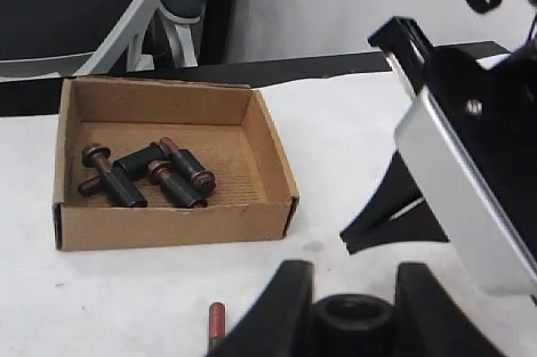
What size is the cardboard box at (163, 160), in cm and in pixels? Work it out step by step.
Real size ≈ 15.9 cm
Endpoints: (56, 164), (284, 157)
Apparent size = sqrt((284 - 56)^2 + (164 - 157)^2) = 228 px
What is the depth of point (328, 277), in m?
0.399
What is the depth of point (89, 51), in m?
0.776
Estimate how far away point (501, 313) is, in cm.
41.3
